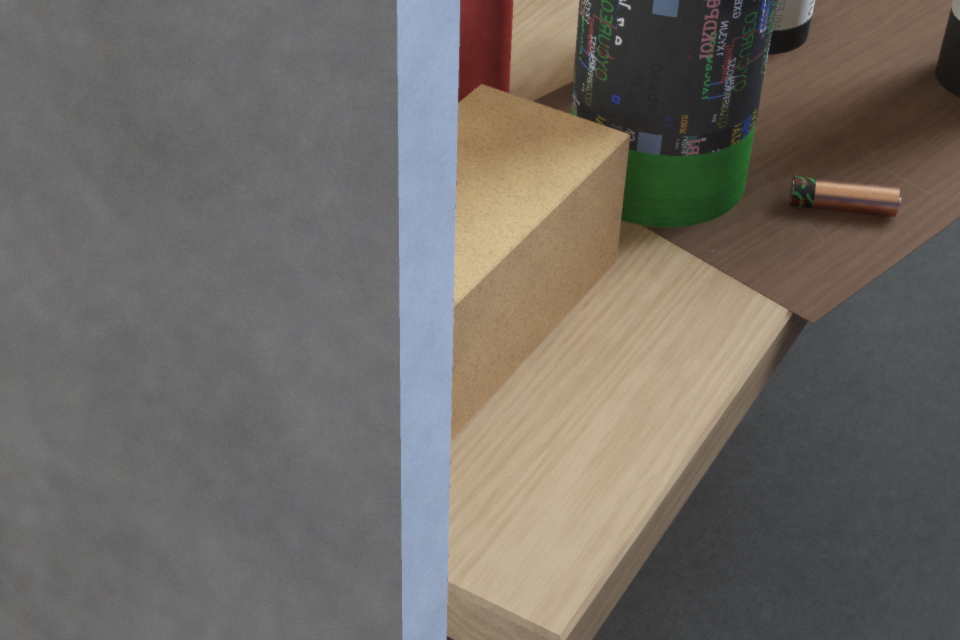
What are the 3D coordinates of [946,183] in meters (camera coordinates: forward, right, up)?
(0.732, 0.231, 0.068)

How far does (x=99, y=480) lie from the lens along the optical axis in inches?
14.89

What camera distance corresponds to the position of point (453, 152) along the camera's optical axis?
0.278m

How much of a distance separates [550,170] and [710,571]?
98.1cm

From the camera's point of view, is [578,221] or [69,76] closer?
[69,76]

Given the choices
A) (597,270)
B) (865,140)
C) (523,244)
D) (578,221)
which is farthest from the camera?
(865,140)

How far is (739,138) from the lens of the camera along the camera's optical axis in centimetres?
68.1

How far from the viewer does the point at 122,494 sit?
0.376m

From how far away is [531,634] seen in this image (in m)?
0.514

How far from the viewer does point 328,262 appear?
0.935 feet

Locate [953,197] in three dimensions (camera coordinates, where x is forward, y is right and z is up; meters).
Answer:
(0.723, 0.231, 0.060)

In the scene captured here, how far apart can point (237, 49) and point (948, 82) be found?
2.019 feet

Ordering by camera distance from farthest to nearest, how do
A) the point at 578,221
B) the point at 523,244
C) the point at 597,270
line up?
1. the point at 597,270
2. the point at 578,221
3. the point at 523,244

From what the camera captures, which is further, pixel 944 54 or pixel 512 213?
pixel 944 54

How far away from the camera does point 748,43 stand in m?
0.646

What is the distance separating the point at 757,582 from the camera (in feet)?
4.930

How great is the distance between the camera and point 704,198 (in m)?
0.690

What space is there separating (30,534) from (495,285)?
0.695 ft

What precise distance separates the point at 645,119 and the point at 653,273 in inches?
2.72

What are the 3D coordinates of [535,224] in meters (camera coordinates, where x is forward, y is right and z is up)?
(0.578, 0.022, 0.037)

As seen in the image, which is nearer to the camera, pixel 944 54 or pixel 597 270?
pixel 597 270

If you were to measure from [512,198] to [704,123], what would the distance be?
0.391ft

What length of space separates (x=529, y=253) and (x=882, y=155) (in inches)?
10.09
